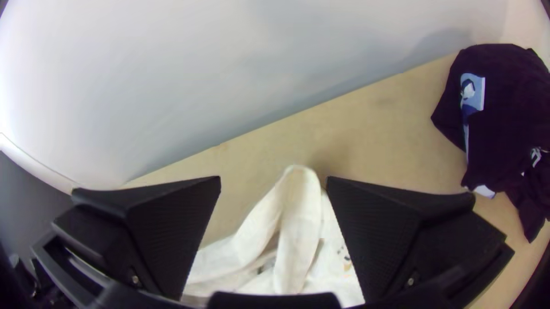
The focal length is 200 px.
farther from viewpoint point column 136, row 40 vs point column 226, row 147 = point column 226, row 147
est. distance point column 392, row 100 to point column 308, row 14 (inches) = 6.9
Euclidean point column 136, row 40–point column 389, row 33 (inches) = 16.1
